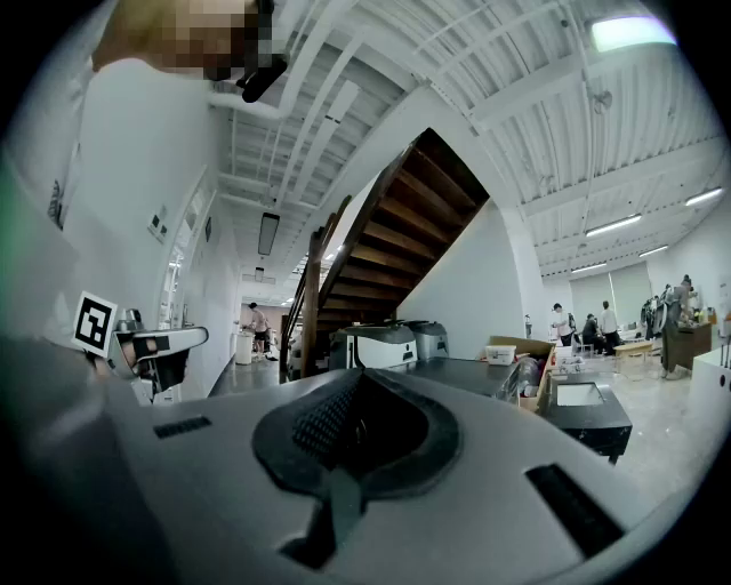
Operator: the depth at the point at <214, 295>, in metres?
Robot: I'd say 1.871 m.
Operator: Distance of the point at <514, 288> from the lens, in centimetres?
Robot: Close to 141.5 cm.
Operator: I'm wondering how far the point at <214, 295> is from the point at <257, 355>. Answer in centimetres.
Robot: Around 312.7 cm, point to point.
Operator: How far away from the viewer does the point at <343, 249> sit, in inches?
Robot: 67.2 in.
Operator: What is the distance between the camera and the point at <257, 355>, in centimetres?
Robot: About 421.6 cm from the camera.
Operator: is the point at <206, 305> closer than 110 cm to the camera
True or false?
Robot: False.
